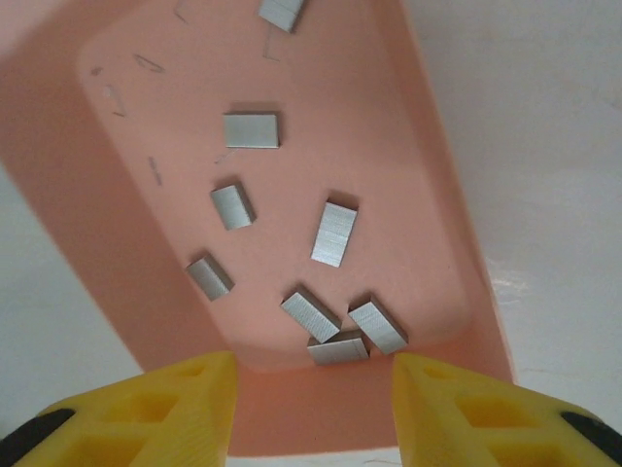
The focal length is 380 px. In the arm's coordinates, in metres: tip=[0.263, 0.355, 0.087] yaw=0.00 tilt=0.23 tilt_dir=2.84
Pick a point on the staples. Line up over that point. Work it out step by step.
Staples: at (333, 233)
Where the gripper would land: (350, 250)
Error right in the picture ≈ -0.007 m
Error up in the picture ≈ 0.008 m
Picture right, in the arm's axes = (cos(yaw), sin(yaw)) = (cos(0.00), sin(0.00)) = (1.000, 0.000)
Picture up, in the arm's axes = (-sin(yaw), cos(yaw)) = (0.000, 1.000)
Move = error right * picture right + error up * picture up = -0.007 * (1.000, 0.000) + 0.008 * (0.000, 1.000) = (-0.007, 0.008) m
Target = tip + move = (0.263, 0.355) + (-0.007, 0.008) = (0.256, 0.363) m
Distance to move = sqrt((-0.007)^2 + 0.008^2) = 0.011 m
Lined up before the move (within 0.02 m)? 0.011 < 0.02, so yes
